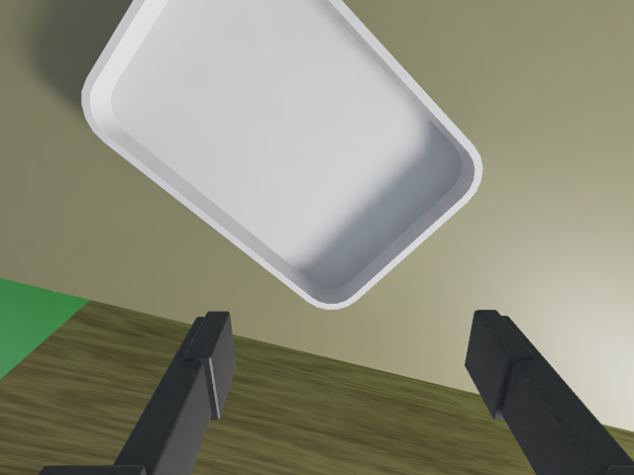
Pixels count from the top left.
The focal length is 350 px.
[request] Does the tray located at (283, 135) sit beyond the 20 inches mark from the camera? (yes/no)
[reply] no
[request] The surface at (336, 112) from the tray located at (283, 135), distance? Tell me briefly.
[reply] Somewhere around 1.7 inches.
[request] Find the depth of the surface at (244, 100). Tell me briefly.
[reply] Depth: 10.1 inches.
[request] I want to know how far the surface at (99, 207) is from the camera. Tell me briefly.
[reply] Close to 11.5 inches.
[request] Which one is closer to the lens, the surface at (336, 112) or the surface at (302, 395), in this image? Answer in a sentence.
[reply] That's the surface at (336, 112).
